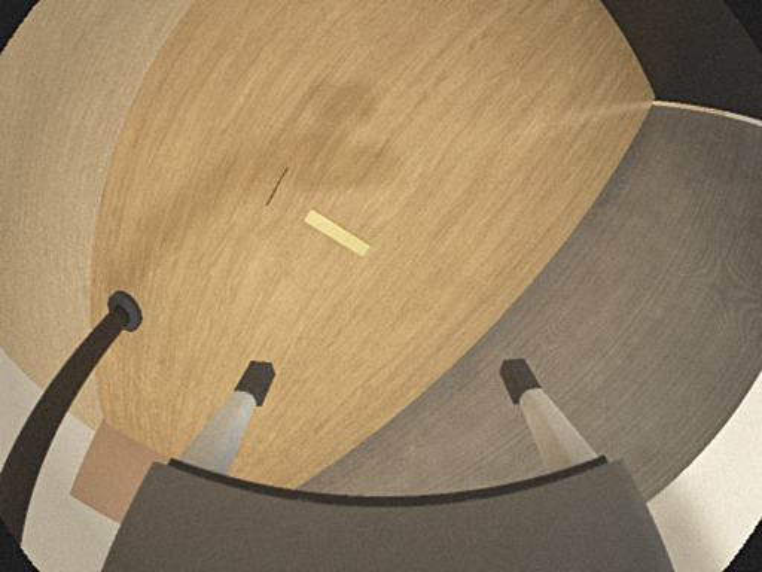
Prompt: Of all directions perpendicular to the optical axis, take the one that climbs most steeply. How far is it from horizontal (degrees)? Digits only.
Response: 30

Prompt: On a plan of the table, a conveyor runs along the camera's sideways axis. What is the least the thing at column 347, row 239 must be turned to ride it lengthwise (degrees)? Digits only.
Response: 37

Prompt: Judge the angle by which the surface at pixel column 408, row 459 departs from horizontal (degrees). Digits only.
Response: 90

